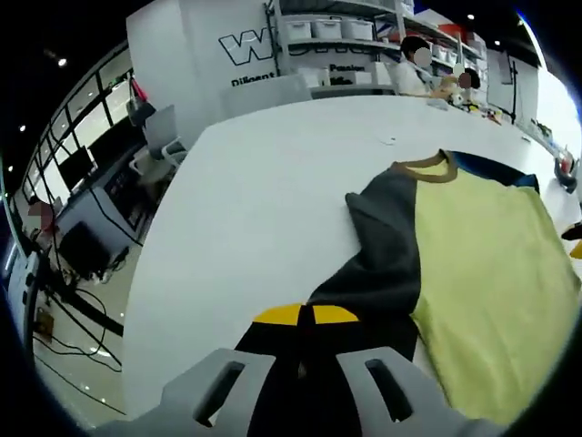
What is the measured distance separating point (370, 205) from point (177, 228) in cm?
25.8

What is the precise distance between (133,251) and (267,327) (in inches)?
71.20

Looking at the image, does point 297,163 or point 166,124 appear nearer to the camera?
point 297,163

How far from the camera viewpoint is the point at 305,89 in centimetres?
85.5

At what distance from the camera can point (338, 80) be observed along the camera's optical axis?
1.67 meters

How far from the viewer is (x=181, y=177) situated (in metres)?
0.37

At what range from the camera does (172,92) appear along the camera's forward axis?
1.50 metres

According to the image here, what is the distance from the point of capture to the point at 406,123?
1.413ft

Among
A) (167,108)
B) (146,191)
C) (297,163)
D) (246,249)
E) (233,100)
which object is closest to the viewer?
(246,249)

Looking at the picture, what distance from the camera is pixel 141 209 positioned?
1.48 meters

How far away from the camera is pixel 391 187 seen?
22.2cm

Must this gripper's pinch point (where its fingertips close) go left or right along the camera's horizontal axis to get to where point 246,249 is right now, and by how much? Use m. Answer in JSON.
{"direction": "left", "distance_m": 0.048}

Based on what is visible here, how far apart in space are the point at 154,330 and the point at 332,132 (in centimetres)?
47.4

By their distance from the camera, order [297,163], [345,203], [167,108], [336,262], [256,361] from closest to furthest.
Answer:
[256,361]
[336,262]
[345,203]
[297,163]
[167,108]

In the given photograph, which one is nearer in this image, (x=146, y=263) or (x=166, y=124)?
(x=146, y=263)

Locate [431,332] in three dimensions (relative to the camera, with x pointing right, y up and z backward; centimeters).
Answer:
(10.0, -8.4, -9.5)

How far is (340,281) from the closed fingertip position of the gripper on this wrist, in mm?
38

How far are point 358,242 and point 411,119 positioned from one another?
1.711 ft

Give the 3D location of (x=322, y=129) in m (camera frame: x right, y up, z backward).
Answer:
(0.065, 0.213, -0.427)

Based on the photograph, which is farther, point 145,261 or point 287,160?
point 287,160

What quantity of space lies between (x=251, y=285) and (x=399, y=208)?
173mm

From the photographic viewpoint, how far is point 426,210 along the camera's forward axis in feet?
0.61

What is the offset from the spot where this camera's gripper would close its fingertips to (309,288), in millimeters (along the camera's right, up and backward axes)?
(15, -8, -30)

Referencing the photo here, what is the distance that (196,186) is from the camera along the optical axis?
32.3 centimetres

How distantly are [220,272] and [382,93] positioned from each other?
2.94 metres

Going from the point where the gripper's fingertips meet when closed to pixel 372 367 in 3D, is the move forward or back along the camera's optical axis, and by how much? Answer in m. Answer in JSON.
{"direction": "back", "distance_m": 0.072}

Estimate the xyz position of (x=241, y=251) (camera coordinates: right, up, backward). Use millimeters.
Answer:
(-56, -35, -195)
